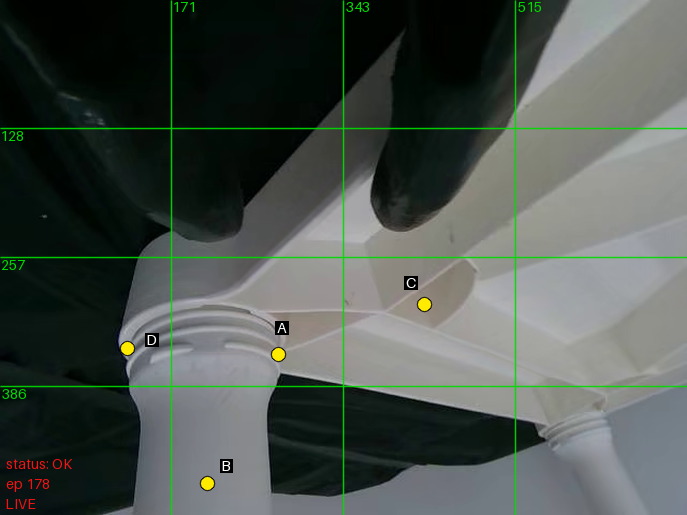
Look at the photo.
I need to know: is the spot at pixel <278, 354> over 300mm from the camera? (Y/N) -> N
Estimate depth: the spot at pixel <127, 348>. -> 145mm
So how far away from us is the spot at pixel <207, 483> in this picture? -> 117mm
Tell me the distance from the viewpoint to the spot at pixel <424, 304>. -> 185mm
